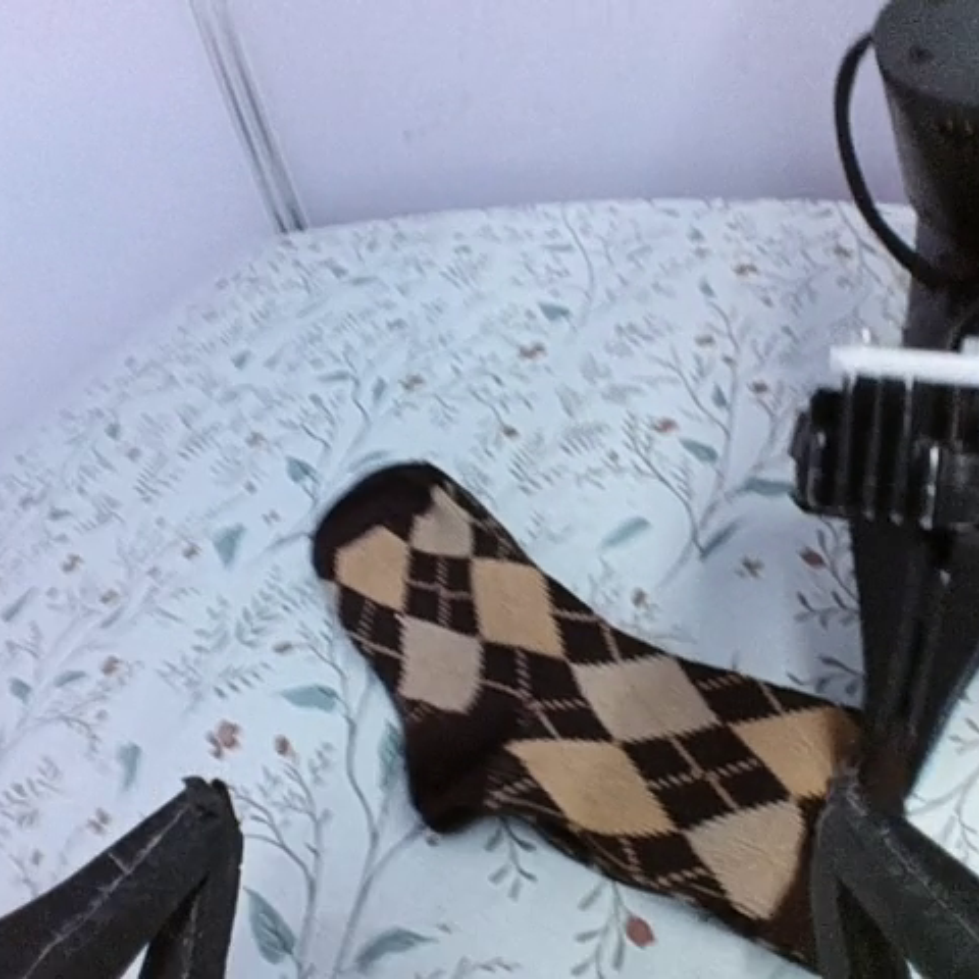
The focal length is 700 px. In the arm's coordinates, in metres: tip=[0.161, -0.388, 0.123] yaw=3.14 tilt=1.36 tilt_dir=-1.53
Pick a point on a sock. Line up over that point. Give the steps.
Sock: pixel (676, 774)
Where the gripper would land: (613, 971)
Gap right in the picture: about 0.024 m
Gap up in the picture: about 0.057 m
Picture right, in the arm's axes = (cos(yaw), sin(yaw)) = (cos(3.14), sin(3.14)) = (-1.000, 0.002)
Picture up, in the arm's axes = (-sin(yaw), cos(yaw)) = (-0.002, -1.000)
Move = gap right * picture right + gap up * picture up = 0.024 * (-1.000, 0.002) + 0.057 * (-0.002, -1.000) = (-0.024, -0.057) m
New position = tip + move = (0.161, -0.388) + (-0.024, -0.057) = (0.137, -0.445) m
Distance to move = sqrt((-0.024)^2 + (-0.057)^2) = 0.062 m
Already lined up (within 0.02 m)? 0.062 >= 0.02, so no
